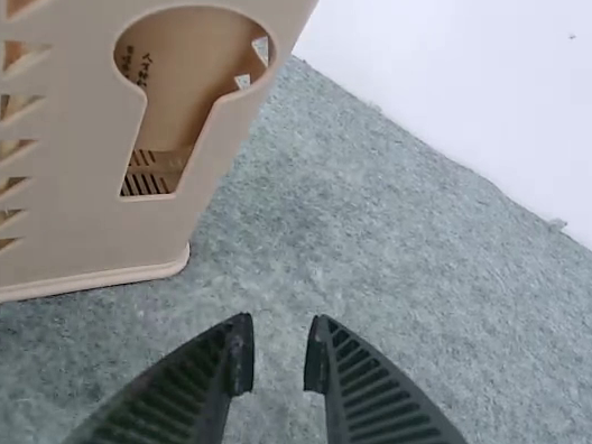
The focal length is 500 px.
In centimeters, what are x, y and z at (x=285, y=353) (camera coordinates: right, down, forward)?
(-0.5, 5.9, 22.6)

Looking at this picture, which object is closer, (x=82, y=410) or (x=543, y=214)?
(x=82, y=410)

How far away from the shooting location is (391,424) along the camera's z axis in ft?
0.30

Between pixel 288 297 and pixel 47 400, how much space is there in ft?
0.37

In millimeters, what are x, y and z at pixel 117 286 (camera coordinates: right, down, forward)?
(-75, 27, 211)

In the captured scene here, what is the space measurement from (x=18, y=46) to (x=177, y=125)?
0.06 meters

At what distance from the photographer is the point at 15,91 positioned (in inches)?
4.81

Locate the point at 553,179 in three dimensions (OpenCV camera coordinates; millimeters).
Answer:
(216, -35, 428)

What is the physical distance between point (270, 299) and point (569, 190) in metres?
0.31

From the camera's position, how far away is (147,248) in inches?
8.13

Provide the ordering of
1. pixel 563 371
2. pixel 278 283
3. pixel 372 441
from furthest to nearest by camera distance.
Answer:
pixel 563 371
pixel 278 283
pixel 372 441

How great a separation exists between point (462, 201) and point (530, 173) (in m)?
0.09

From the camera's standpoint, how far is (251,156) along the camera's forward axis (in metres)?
0.30

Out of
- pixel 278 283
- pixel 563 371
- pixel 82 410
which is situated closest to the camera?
pixel 82 410

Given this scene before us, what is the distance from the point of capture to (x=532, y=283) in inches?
13.66

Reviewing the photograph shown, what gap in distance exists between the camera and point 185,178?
0.592 feet

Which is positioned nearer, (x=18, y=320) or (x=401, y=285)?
(x=18, y=320)

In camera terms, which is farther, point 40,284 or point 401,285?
point 401,285

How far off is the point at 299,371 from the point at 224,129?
115mm

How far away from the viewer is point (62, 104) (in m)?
0.13

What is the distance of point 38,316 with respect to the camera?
0.19 metres

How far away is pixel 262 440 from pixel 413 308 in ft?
0.39

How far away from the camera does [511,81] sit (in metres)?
0.40
